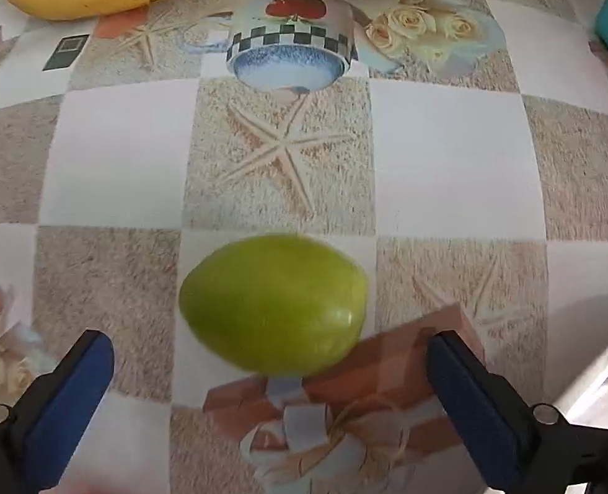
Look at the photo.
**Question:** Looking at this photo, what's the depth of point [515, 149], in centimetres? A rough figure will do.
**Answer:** 13 centimetres

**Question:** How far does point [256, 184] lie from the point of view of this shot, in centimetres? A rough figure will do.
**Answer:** 13 centimetres

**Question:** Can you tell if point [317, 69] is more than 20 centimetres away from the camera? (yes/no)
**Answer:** no

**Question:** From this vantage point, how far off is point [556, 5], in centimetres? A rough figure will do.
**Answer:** 14 centimetres

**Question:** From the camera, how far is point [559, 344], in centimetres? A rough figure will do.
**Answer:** 11 centimetres

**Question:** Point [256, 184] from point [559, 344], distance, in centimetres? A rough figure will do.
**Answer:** 13 centimetres

